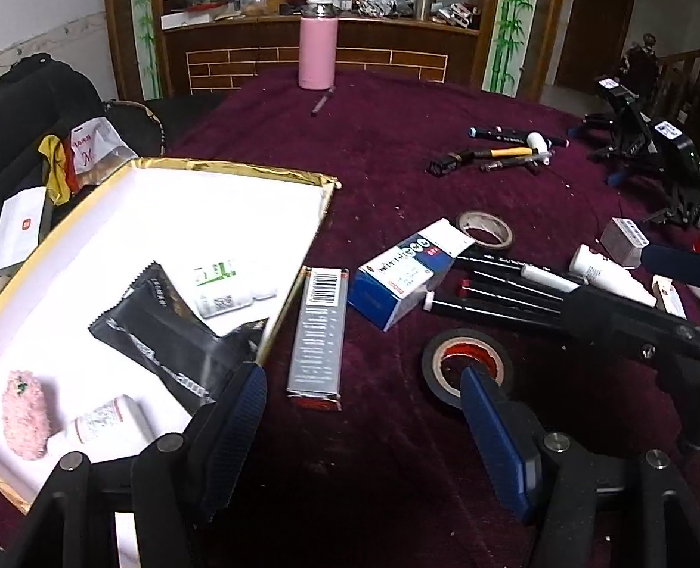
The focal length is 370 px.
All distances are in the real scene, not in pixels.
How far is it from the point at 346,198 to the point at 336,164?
0.07 m

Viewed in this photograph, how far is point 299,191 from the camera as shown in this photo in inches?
12.44

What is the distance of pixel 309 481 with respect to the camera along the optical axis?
17.9cm

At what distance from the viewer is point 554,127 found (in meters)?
0.59

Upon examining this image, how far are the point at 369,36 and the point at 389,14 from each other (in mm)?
121

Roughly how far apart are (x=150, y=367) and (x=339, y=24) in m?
1.21

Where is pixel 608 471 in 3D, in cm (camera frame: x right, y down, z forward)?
(5.8, 4.4, 6.0)

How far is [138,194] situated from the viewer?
13.19 inches

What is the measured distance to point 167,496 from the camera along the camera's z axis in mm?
58

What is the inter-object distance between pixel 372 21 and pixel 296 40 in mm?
271

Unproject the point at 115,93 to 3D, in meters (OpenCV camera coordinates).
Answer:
(-1.087, -0.855, 1.253)

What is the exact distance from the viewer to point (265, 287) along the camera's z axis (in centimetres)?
23.3

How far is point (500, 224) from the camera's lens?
325 mm

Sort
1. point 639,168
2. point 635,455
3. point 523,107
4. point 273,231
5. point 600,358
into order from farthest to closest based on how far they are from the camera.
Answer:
point 523,107 > point 639,168 > point 273,231 > point 600,358 > point 635,455

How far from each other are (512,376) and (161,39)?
1.57 m

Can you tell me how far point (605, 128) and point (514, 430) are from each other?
0.71 meters

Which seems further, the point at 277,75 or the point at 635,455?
the point at 277,75

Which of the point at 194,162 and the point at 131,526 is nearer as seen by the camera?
the point at 131,526

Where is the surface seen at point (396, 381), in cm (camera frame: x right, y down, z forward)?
(2.9, 6.2, 22.5)

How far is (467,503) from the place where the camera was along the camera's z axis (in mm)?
171

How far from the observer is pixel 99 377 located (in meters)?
0.20

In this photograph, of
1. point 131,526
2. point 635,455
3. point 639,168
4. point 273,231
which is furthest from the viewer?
point 639,168

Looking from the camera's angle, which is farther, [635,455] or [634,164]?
[634,164]
